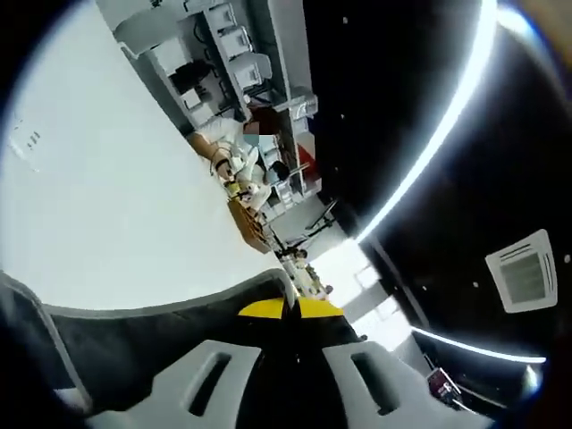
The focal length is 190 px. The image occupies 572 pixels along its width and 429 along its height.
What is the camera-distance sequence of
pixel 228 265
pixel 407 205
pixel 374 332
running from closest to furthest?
pixel 228 265 → pixel 407 205 → pixel 374 332

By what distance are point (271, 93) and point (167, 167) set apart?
2627 millimetres

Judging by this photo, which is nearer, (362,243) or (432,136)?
(432,136)

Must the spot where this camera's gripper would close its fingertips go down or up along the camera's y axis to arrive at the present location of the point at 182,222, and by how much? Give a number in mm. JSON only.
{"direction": "up", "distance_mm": 34}

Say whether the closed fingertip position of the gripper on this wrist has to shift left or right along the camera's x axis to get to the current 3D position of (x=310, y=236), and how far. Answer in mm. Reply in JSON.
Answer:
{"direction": "right", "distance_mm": 232}

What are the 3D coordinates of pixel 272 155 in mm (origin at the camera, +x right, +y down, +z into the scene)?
(-258, -904, 2829)

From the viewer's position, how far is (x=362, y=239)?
16.285 ft

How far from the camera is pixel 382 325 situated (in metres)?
4.69

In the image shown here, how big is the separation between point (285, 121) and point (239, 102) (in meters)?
0.97

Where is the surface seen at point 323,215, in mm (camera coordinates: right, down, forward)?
(333, 13, 1776)

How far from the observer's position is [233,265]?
506mm

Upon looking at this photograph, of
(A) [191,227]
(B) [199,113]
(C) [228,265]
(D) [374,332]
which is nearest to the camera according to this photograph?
(A) [191,227]

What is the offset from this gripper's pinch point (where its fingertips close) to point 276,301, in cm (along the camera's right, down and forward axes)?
(-0.4, -0.1, -2.6)

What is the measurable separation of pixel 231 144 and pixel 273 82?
1631mm

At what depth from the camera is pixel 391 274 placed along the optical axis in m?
4.61

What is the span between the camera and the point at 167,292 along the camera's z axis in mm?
193

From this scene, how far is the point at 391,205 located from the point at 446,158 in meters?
1.23

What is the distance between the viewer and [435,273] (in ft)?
9.86

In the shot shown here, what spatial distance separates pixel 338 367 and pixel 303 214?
5.75m

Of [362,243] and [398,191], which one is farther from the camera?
[362,243]

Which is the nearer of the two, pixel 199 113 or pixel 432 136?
pixel 432 136

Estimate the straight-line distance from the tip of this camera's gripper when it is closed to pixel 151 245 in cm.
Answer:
21.2

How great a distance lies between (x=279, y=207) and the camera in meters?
4.76

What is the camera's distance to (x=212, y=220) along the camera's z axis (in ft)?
1.84

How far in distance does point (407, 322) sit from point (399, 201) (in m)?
4.91

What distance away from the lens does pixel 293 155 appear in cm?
320.1

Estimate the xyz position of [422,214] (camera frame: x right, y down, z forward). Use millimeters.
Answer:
(2297, 9, 2672)
